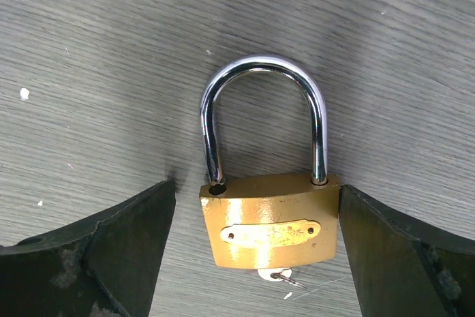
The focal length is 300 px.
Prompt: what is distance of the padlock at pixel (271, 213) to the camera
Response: 13.6 centimetres

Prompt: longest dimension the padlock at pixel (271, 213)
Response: 10.0 centimetres

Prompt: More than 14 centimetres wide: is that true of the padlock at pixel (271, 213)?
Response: No

